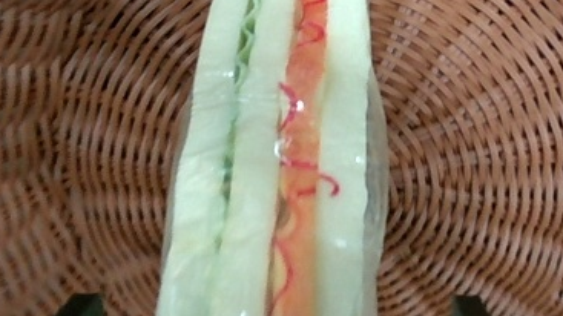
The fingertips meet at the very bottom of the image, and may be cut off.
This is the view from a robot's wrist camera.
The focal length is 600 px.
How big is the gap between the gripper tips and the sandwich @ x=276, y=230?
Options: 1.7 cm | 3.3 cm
3.3 cm
